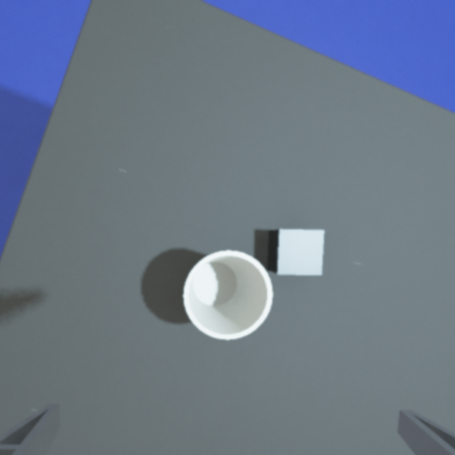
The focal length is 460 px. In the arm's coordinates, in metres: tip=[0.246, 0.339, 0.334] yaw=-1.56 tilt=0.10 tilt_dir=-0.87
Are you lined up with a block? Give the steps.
Block: at (295, 252)
Spot straight below the gripper: (173, 279)
Offset right in the picture ≈ 0.105 m
Offset up in the picture ≈ 0.028 m
Picture right, in the arm's axes = (cos(yaw), sin(yaw)) = (cos(-1.56), sin(-1.56)) = (0.011, -1.000)
Picture up, in the arm's axes = (-sin(yaw), cos(yaw)) = (1.000, 0.011)
Move = offset right × picture right + offset up × picture up = 0.105 × (0.011, -1.000) + 0.028 × (1.000, 0.011) = (0.029, -0.105) m
Goal = tip + move = (0.246, 0.339) + (0.029, -0.105) = (0.275, 0.234) m
Length of the move = √(0.029² + (-0.105)²) = 0.109 m
Lined up (within 0.02 m)? 0.109 ≥ 0.02, so no
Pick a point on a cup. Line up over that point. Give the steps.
Cup: at (228, 295)
Spot straight below the gripper: (173, 279)
Offset right in the picture ≈ 0.052 m
Offset up in the picture ≈ -0.015 m
Picture right, in the arm's axes = (cos(yaw), sin(yaw)) = (cos(-1.56), sin(-1.56)) = (0.011, -1.000)
Picture up, in the arm's axes = (-sin(yaw), cos(yaw)) = (1.000, 0.011)
Move = offset right × picture right + offset up × picture up = 0.052 × (0.011, -1.000) + (-0.015) × (1.000, 0.011) = (-0.014, -0.052) m
Goal = tip + move = (0.246, 0.339) + (-0.014, -0.052) = (0.232, 0.287) m
Length of the move = √((-0.014)² + (-0.052)²) = 0.054 m
Lined up to begin with (within 0.02 m)? 0.054 ≥ 0.02, so no
